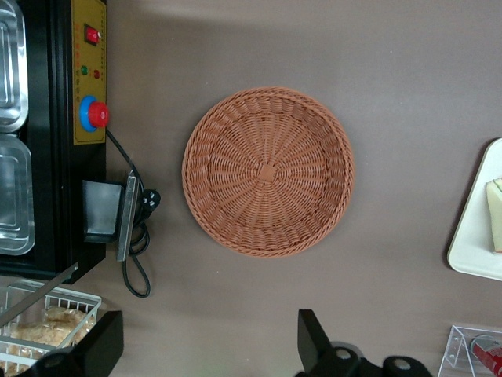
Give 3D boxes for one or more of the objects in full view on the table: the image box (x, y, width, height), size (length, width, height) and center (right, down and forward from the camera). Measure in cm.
1. round wicker basket: [182, 87, 172, 171]; [28.1, 28.1, 5.6]; [3.0, -2.6, 54.2] cm

